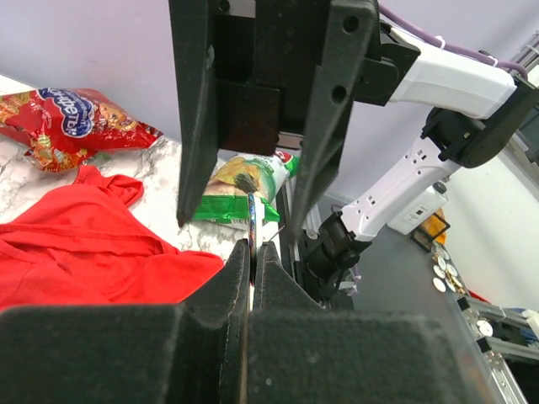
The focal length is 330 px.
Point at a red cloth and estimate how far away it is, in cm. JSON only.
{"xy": [77, 248], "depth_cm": 44.4}
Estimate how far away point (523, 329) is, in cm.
92.2
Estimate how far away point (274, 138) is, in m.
0.216
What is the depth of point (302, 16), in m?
0.164
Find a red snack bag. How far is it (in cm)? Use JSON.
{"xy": [66, 125], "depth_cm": 50.9}
